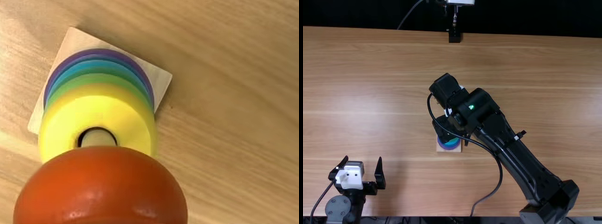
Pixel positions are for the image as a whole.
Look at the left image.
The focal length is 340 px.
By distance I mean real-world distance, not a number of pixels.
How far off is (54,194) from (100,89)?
0.072 metres

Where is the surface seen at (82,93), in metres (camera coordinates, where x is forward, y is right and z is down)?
(0.136, -0.027, -0.007)

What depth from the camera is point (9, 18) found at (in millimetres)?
245

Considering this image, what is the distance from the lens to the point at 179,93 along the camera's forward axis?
0.906 ft

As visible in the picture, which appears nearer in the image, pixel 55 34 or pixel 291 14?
pixel 55 34

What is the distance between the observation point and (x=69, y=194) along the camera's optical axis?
0.233 feet

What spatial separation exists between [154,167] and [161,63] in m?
0.194

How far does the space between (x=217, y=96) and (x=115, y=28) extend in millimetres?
97

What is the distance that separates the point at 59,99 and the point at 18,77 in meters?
0.132

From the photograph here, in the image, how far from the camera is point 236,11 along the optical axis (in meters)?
0.270

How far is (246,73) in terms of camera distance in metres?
0.281

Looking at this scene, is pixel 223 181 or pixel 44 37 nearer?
pixel 44 37

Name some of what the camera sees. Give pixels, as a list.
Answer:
- yellow ring [129,117]
- tilted orange ring [98,190]

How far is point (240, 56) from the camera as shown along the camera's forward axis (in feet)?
0.910

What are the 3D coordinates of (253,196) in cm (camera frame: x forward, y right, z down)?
(30.5, 8.9, 7.4)

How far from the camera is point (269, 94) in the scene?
0.943 feet

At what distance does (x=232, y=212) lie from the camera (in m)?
0.305
